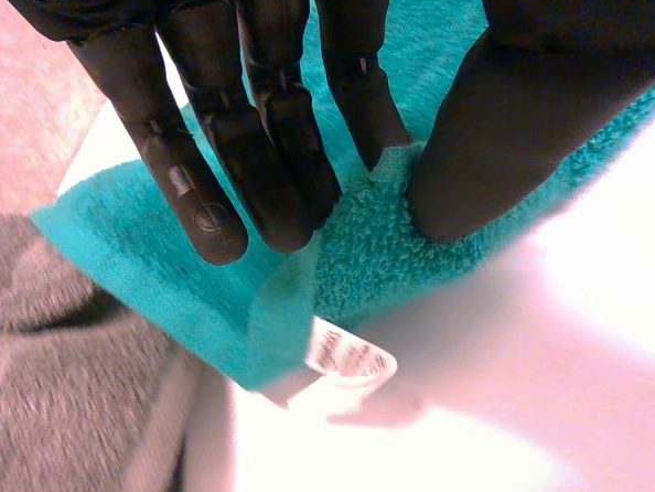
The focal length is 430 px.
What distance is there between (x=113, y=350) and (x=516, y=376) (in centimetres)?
16.5

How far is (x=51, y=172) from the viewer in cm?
57.6

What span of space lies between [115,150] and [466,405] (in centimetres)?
45.6

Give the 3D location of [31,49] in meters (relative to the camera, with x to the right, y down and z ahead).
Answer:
(-0.361, -0.240, 0.537)

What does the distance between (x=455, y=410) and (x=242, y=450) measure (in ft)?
0.342

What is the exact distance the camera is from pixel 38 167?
56.5cm

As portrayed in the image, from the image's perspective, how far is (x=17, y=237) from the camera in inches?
9.68

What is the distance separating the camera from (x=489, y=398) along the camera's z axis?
0.176 m

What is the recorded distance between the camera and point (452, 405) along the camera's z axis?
7.11 inches

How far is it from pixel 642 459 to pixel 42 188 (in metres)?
0.662

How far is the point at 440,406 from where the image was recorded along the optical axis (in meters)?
0.182

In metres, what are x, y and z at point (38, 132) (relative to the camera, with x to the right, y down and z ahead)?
(-0.368, -0.144, 0.558)

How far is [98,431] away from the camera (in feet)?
0.512

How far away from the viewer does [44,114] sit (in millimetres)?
558

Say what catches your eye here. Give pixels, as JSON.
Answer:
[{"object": "white label", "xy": [353, 357]}]
